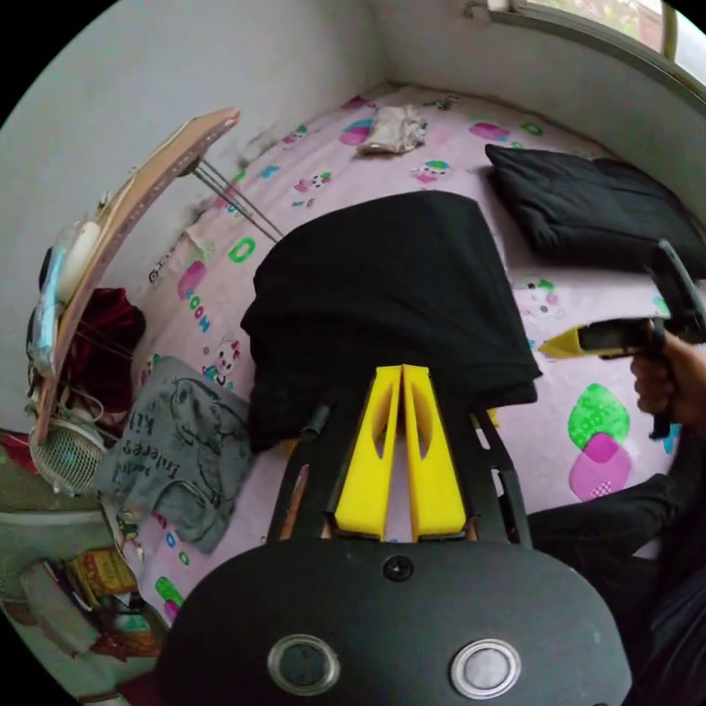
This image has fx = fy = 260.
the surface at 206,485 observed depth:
19.3 inches
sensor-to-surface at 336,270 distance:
11.9 inches
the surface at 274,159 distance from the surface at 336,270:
39.0 inches
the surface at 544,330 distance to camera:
16.4 inches
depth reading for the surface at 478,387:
8.4 inches
